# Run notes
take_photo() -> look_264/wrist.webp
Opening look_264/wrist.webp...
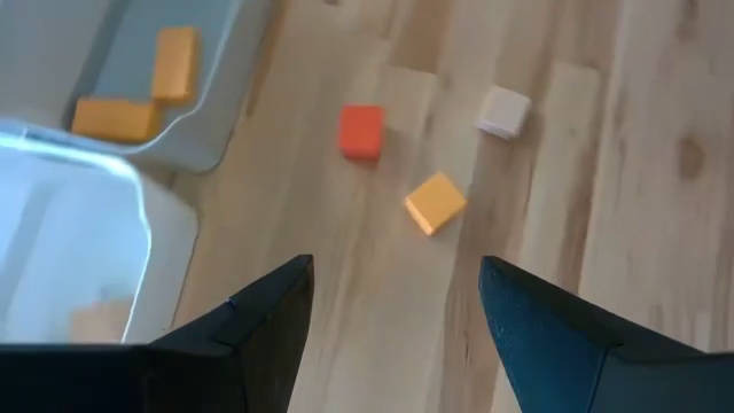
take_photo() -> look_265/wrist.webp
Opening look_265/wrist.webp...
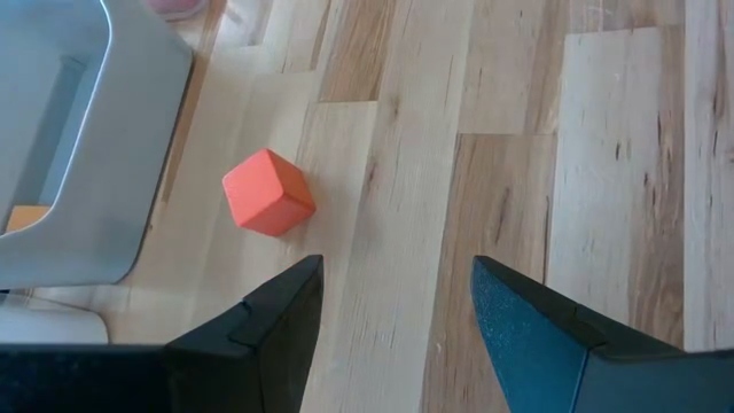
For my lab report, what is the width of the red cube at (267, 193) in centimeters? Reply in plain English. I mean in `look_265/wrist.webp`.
Roughly 4.3 cm.
